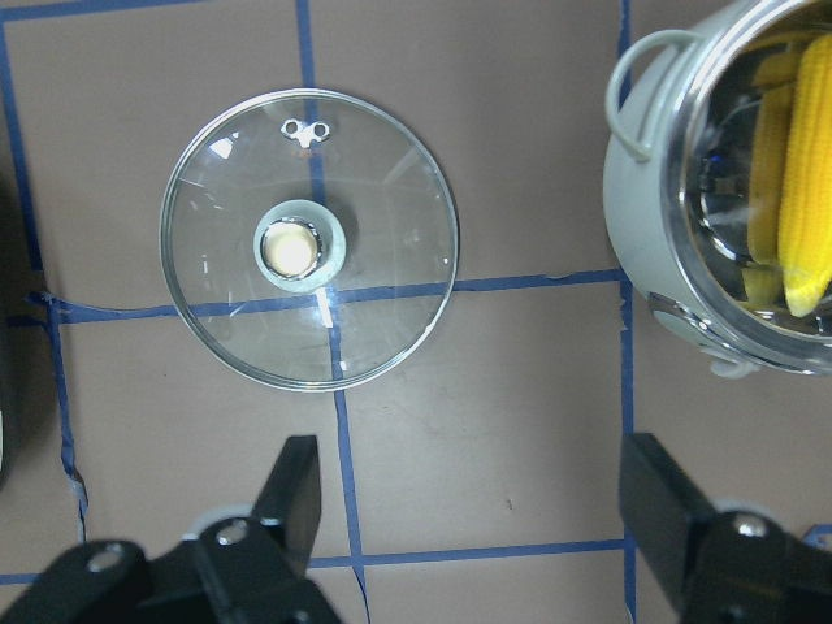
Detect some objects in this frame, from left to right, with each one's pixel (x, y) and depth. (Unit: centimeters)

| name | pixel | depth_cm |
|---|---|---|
| glass pot lid | [310, 237] | 42.2 |
| white cooking pot | [672, 94] | 33.7 |
| glass pot lid | [761, 261] | 43.0 |
| yellow corn cob | [771, 134] | 41.8 |
| yellow corn cob | [781, 68] | 40.7 |
| yellow corn cob | [805, 220] | 38.5 |

